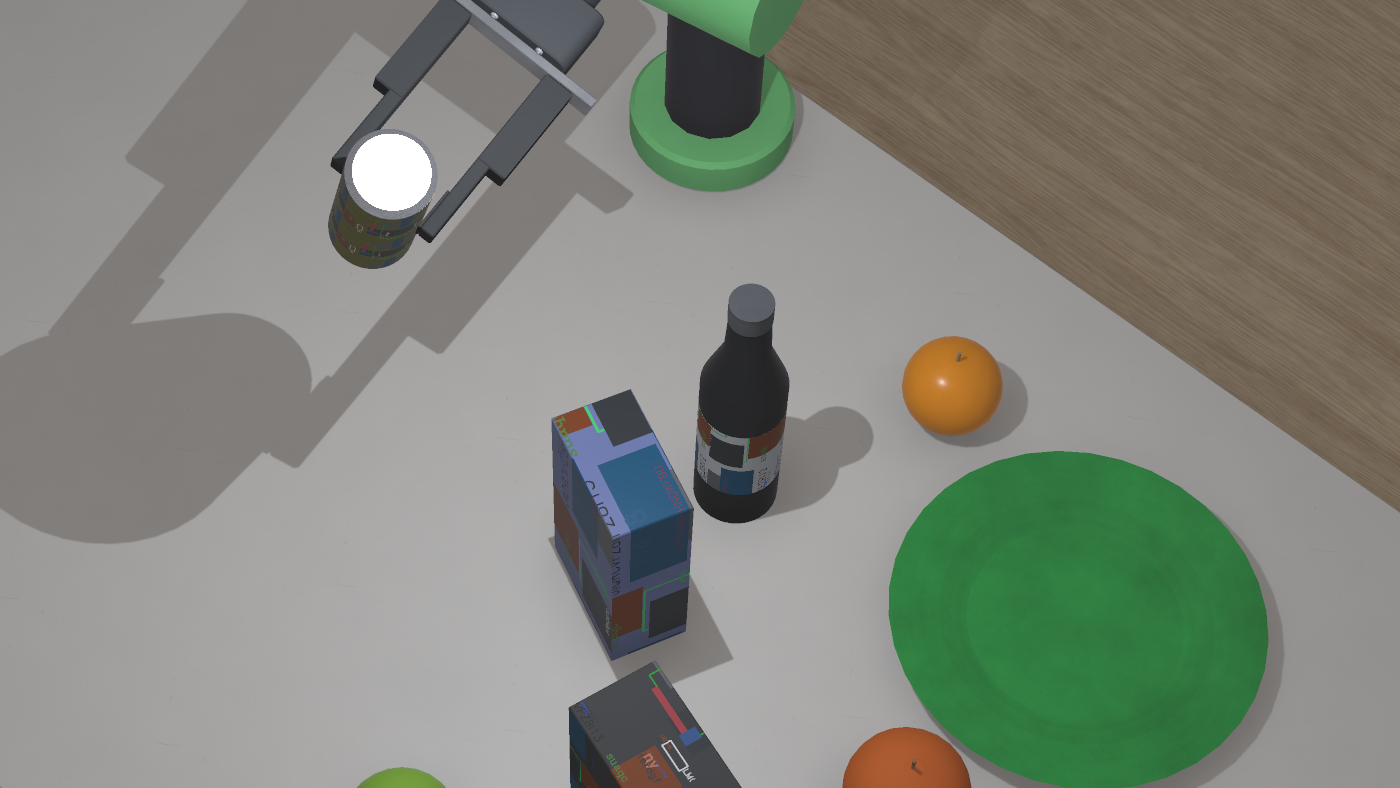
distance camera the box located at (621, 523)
1.59 m

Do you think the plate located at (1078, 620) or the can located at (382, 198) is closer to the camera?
the can

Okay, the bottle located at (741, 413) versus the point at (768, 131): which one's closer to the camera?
the bottle located at (741, 413)

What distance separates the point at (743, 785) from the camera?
1.69 m

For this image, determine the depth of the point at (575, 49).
1.52 m

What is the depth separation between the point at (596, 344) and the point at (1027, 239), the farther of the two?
0.98 m

